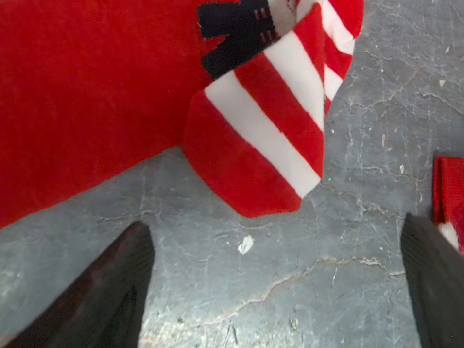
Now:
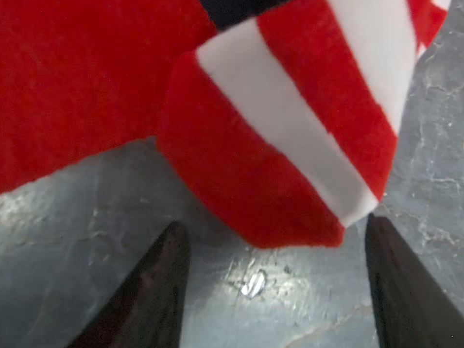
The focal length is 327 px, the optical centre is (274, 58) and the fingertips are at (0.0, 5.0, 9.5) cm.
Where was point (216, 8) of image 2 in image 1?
[212, 67]
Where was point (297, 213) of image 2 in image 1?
[269, 190]
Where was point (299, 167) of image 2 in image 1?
[267, 157]
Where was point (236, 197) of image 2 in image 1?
[229, 180]
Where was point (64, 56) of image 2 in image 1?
[128, 102]
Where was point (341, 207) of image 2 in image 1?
[296, 183]
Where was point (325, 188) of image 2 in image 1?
[284, 170]
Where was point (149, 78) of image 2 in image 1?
[175, 111]
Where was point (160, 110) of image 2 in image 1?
[183, 127]
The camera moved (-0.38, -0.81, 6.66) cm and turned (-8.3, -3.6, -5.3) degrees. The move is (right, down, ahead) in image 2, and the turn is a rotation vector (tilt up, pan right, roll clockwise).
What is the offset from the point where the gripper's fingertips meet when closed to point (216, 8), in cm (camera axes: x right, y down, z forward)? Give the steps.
Match in image 1: (212, 67)
Lens distortion: small
Corrected for the turn = (212, 67) rotated by (8.3, 3.6, 5.3) degrees = (234, 15)
Shift in x = 234 − 216 = 18 px
Pixels from centre = 234 − 274 = -40 px
Depth = (focal length × move right − pixels from centre × move ahead) ÷ shift = (327 × (-0.38) − (-40) × 6.66) ÷ 18 = (-124.26 − (-266.4)) ÷ 18 = 142.14 ÷ 18 = 7.9 cm
Right of the camera = (x − centre x) × depth ÷ focal length = (216 − 274) × 7.9 ÷ 327 = -1.4 cm
Down from the camera = (y − centre y) × depth ÷ focal length = (8 − 58) × 7.9 ÷ 327 = -1.2 cm
From the fingertips = (right, down, depth) − fingertips = (-1.4, -1.2, 7.9) − (0.0, 5.0, 9.5) = (-1.4, -6.2, -1.6) cm
Between the fingers? no
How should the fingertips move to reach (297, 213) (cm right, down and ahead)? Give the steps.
Match in image 1: (269, 190)
Lens distortion: small
Corrected for the turn = (269, 190) rotated by (8.3, 3.6, 5.3) degrees = (280, 138)
Shift in y = 138 − 213 = -75 px
Pixels from centre = 138 − 58 = 80 px
Depth = (focal length × move down − pixels from centre × move ahead) ÷ shift = (327 × (-0.81) − 80 × 6.66) ÷ (-75) = (-264.87 − 532.8) ÷ (-75) = -797.67 ÷ (-75) = 10.6 cm
Right of the camera ≈ 0.8 cm
Down from the camera ≈ 4.7 cm
From the fingertips = (right, down, depth) − fingertips = (0.8, 4.7, 10.6) − (0.0, 5.0, 9.5) = (0.8, -0.3, 1.1) cm
Between the fingers? maybe
